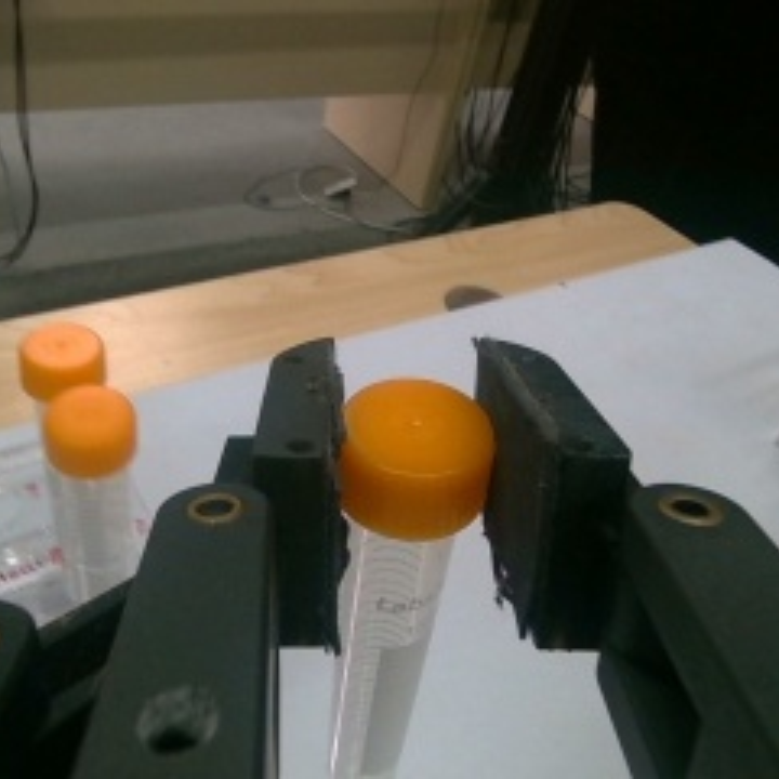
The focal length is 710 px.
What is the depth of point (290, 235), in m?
1.79
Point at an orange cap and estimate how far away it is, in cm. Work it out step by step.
Location: (417, 446)
Endpoints: (417, 381), (417, 540)
Span in pixels = 540 − 381 = 159 px
True span ≈ 2.1 cm
Depth = focal length × true span / span in pixels = 710 × 2.1 / 159 = 9.4 cm
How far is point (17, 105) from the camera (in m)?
1.27
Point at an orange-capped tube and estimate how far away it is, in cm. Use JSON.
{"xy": [89, 420], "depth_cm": 16.0}
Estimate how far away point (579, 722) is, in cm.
25.0
